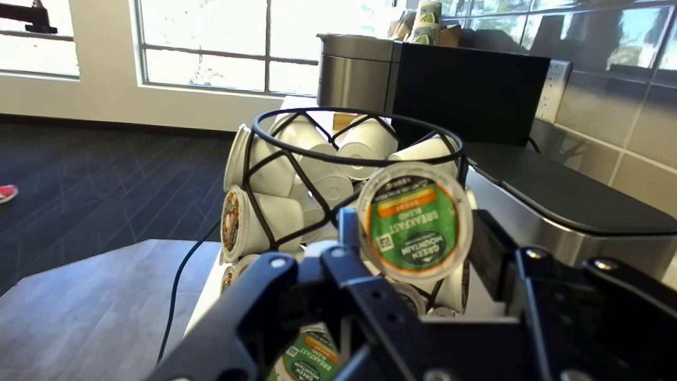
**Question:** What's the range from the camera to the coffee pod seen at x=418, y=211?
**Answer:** Around 16.0 cm.

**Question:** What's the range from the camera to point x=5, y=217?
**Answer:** Around 229.2 cm.

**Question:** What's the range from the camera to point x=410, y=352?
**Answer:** Around 7.5 cm.

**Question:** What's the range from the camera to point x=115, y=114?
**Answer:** Around 393.4 cm.

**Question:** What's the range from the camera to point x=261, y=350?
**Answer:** Around 10.0 cm.

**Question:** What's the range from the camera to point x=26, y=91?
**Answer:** Around 380.0 cm.

